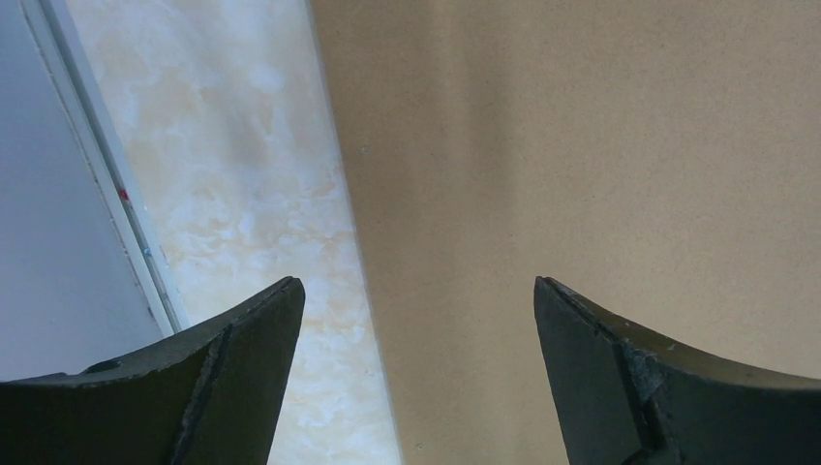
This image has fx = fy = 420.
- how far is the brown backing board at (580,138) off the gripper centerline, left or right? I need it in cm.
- right 8.3 centimetres
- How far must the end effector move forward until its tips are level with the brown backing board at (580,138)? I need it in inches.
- 3.7 inches
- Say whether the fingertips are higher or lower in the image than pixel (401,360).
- higher
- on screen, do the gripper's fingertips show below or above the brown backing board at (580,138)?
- below
